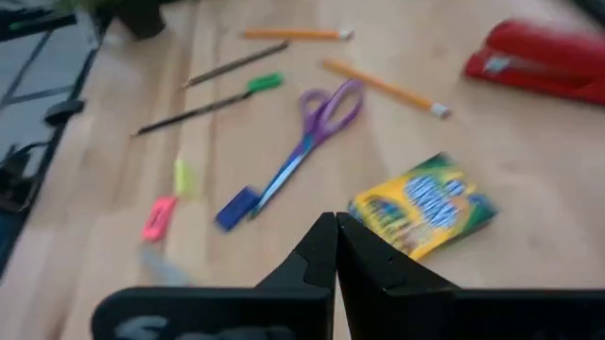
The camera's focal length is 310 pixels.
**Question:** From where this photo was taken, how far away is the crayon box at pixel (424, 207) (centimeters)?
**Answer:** 26.1 cm

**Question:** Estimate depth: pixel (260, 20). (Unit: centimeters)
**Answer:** 51.0 cm

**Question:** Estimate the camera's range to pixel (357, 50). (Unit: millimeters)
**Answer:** 425 mm

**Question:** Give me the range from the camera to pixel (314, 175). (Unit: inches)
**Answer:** 13.0 in

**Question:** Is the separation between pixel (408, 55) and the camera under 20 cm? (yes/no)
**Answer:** no

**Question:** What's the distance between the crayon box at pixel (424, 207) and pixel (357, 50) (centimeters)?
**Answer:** 26.0 cm

